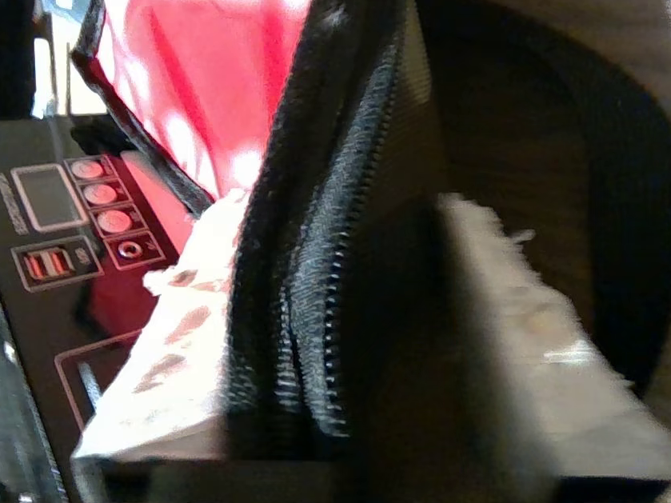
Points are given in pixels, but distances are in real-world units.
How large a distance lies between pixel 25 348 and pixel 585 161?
21.1 cm

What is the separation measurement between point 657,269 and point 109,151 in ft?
0.773

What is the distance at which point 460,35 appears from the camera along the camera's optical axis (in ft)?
0.631

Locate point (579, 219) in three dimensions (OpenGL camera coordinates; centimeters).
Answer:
(8.3, 1.1, -18.1)

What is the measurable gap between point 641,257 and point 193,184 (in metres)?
0.184

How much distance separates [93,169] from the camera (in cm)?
24.1

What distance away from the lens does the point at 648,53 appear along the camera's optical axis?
0.156 meters

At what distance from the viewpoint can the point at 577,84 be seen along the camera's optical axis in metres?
0.169

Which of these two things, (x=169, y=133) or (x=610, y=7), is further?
(x=169, y=133)

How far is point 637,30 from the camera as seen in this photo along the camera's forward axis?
0.157 m

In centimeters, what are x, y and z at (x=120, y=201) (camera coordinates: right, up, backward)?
(-10.1, 2.3, -23.6)

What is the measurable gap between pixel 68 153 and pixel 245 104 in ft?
0.321

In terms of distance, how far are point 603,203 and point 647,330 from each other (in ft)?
0.141

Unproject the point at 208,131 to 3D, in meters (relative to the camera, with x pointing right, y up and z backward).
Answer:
(-0.057, 0.054, -0.229)

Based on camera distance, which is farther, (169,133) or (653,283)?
(169,133)

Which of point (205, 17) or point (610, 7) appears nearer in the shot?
point (610, 7)

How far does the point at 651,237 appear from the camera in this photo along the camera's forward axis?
6.47 inches

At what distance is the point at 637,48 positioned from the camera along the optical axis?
0.158 metres

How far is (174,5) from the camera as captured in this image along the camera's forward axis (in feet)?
0.734

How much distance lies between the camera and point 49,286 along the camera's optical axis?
0.203m

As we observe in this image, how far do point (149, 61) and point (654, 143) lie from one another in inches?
8.38
